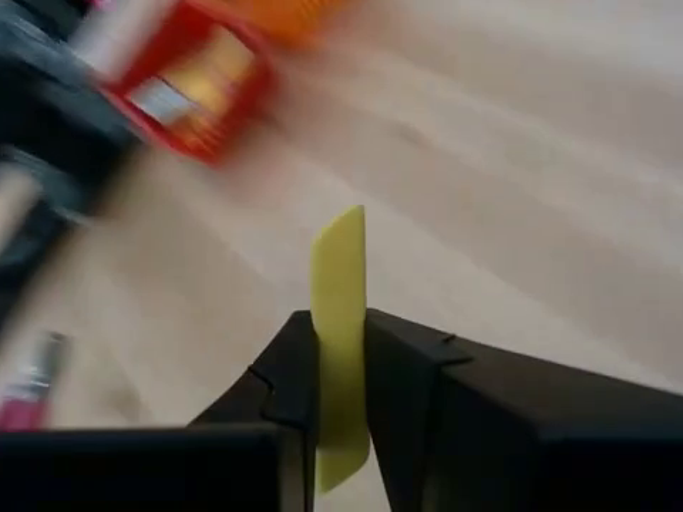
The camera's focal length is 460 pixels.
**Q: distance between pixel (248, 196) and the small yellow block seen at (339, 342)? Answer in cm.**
Around 30.0 centimetres.

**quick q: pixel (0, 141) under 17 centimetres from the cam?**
no

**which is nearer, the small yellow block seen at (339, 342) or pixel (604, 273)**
The small yellow block seen at (339, 342) is in front.

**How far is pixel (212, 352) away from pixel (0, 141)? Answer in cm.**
25.9 centimetres or so.

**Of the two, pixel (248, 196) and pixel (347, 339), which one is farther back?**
pixel (248, 196)

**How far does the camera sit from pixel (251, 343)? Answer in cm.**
Depth: 33.6 centimetres.

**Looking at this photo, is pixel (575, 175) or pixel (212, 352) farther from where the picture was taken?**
Pixel (212, 352) is further.

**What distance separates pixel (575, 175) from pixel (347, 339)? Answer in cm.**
My estimate is 23.8 centimetres.

